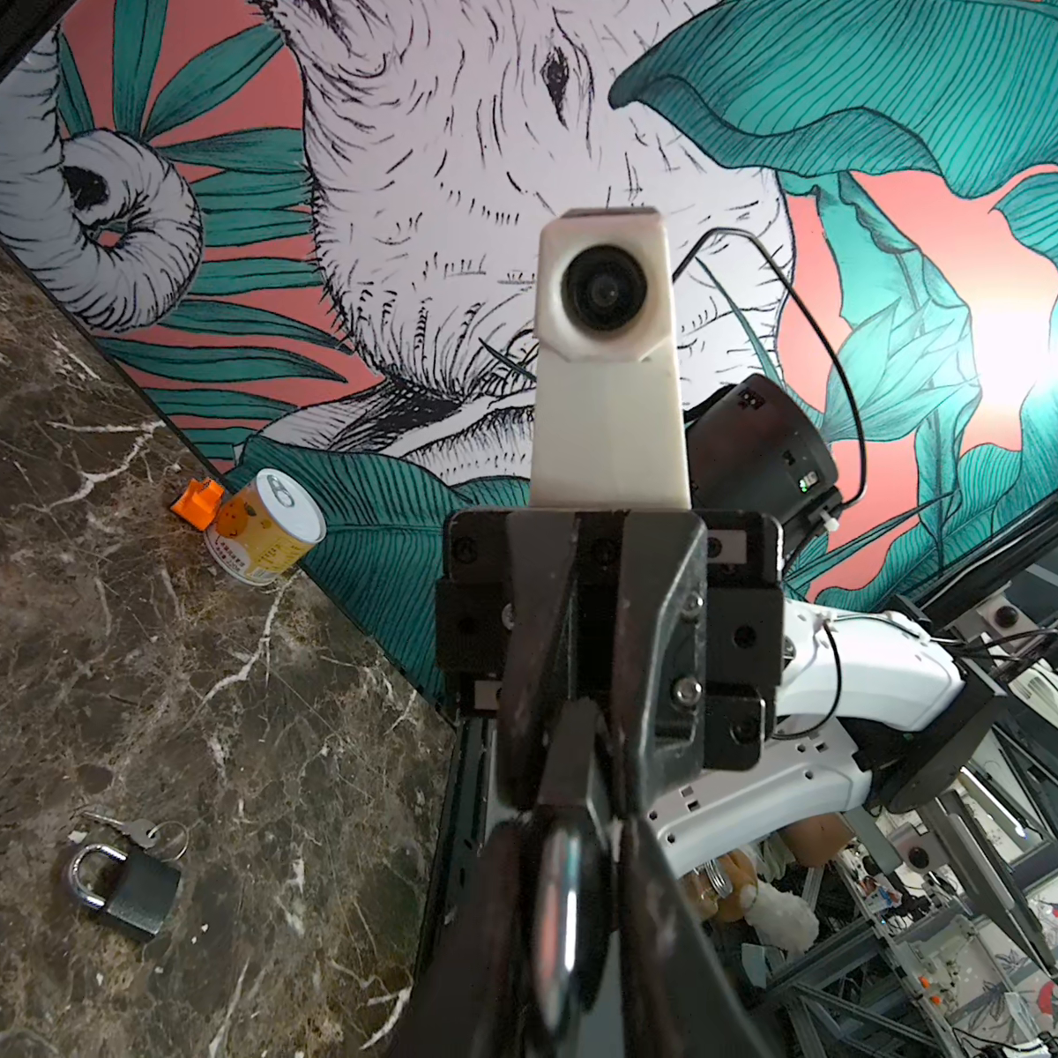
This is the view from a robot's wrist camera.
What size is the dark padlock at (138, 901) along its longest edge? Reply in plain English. In real life, the dark padlock at (138, 901) is about 5.1 cm long.
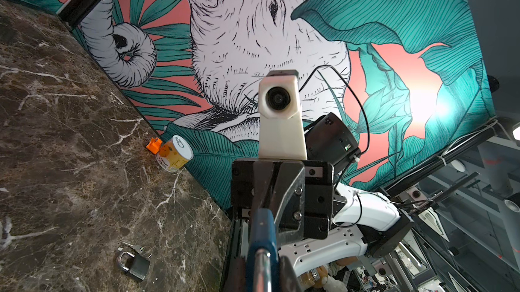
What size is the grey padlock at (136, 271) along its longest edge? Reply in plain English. In real life, the grey padlock at (136, 271) is about 5.1 cm long.
